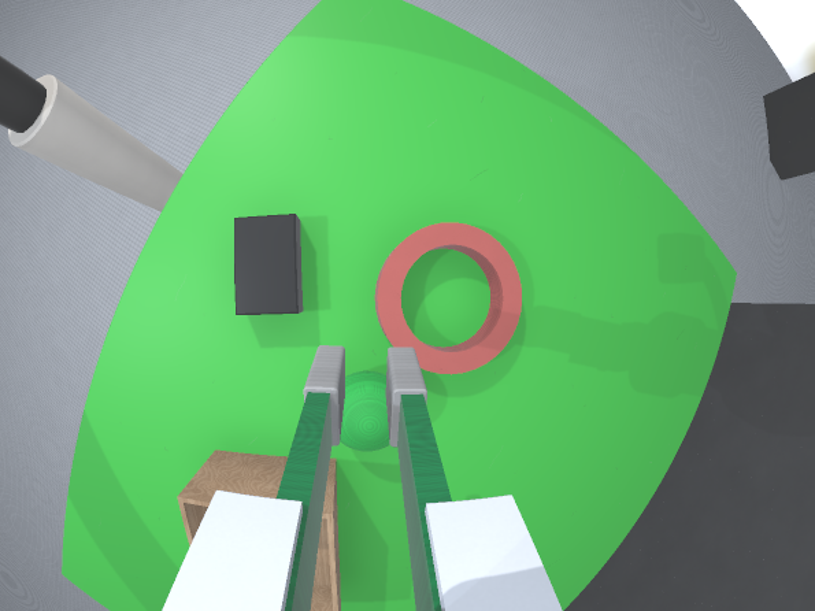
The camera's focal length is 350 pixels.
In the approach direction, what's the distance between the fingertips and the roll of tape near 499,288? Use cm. The roll of tape near 499,288 is 12.2 centimeters ahead.
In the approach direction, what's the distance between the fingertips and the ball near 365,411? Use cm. The ball near 365,411 is 6.2 centimeters ahead.
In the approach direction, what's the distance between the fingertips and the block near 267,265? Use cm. The block near 267,265 is 10.8 centimeters ahead.
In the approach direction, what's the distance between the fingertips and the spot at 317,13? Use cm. The spot at 317,13 is 19.6 centimeters ahead.
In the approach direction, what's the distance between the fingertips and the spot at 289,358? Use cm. The spot at 289,358 is 11.7 centimeters ahead.
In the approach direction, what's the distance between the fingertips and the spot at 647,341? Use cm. The spot at 647,341 is 13.7 centimeters ahead.
